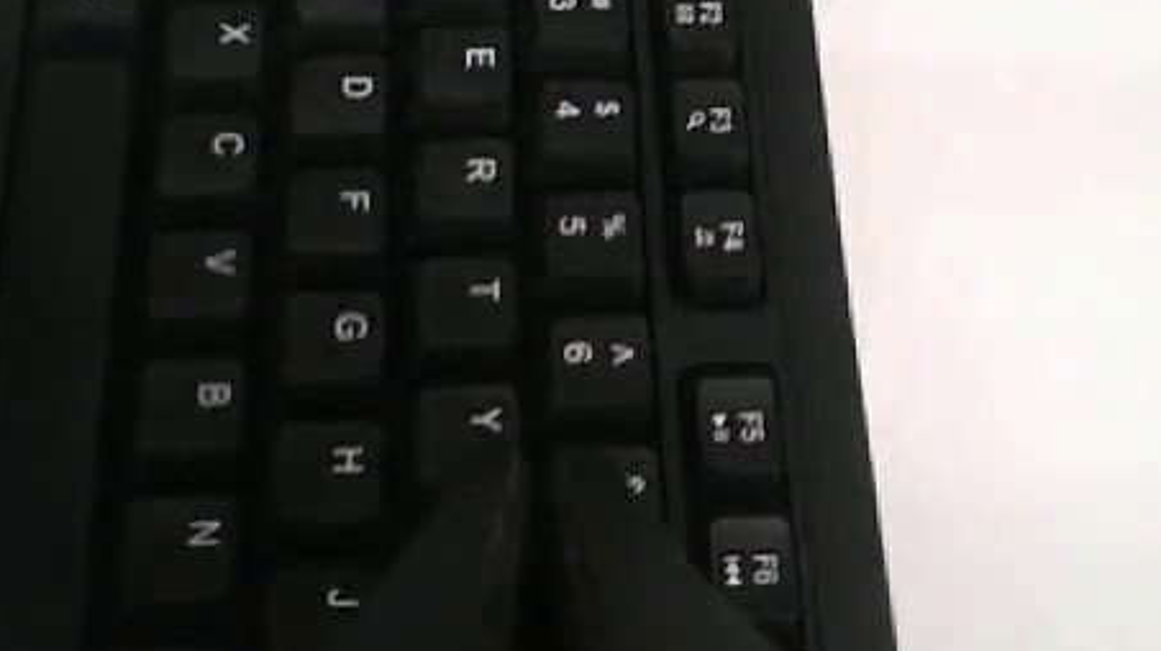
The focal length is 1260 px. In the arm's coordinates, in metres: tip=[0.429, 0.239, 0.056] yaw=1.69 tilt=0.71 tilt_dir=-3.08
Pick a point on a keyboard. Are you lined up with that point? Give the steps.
Keyboard: pixel (360, 144)
Going straight down, the gripper lands at: (506, 629)
Offset right in the image: about -0.023 m
Offset up in the image: about 0.070 m
Image right, in the arm's axes = (cos(yaw), sin(yaw)) = (cos(1.69), sin(1.69)) = (-0.119, 0.993)
Image up, in the arm's axes = (-sin(yaw), cos(yaw)) = (-0.993, -0.119)
Move = offset right * image right + offset up * image up = -0.023 * (-0.119, 0.993) + 0.070 * (-0.993, -0.119) = (-0.067, -0.031) m
Target = tip + move = (0.429, 0.239) + (-0.067, -0.031) = (0.362, 0.208) m
Distance to move = sqrt((-0.067)^2 + (-0.031)^2) = 0.074 m
Lined up (within 0.02 m)? 0.074 >= 0.02, so no
